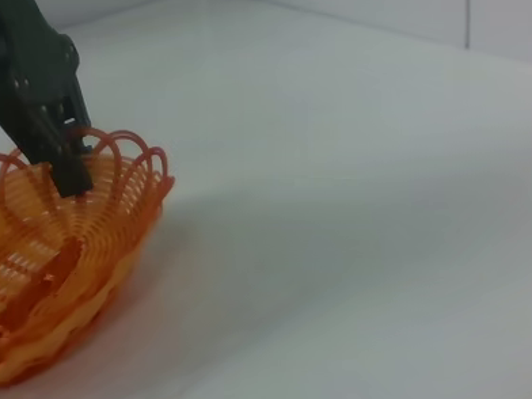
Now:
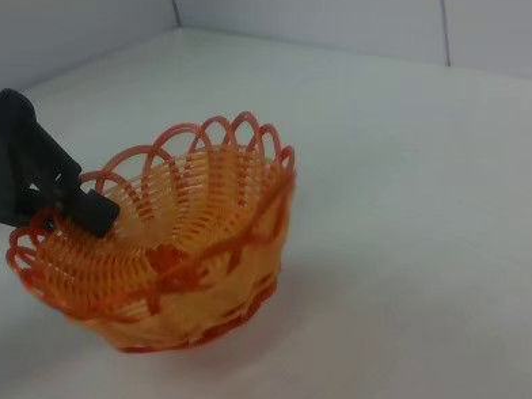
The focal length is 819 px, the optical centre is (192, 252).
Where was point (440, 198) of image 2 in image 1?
[445, 169]
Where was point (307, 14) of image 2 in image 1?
out of view
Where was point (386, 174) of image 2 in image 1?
[394, 142]
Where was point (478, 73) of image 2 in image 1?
[493, 58]
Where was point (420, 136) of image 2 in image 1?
[431, 111]
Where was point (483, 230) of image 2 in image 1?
[483, 200]
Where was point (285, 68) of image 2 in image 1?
[305, 36]
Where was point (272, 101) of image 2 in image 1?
[289, 65]
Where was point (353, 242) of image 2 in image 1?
[357, 201]
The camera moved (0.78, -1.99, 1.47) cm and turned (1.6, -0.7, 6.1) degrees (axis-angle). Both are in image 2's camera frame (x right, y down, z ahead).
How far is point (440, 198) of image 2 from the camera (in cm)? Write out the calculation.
In image 1: (445, 169)
Lens distortion: small
Corrected for the turn = (445, 169) rotated by (-1.6, 0.7, -6.1) degrees = (446, 165)
Parallax in y = 165 - 198 = -33 px
Pixels from centre = 165 - 252 = -87 px
Depth = (focal length * move down - pixels from centre * move ahead) / parallax = (819 * (-1.99) - (-87) * 1.47) / (-33) = (-1629.81 - (-127.89)) / (-33) = -1501.92 / (-33) = 45.5 cm
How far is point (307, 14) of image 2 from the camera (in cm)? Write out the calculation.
In image 1: out of view, so can't triangulate
Estimated depth: about 72.5 cm
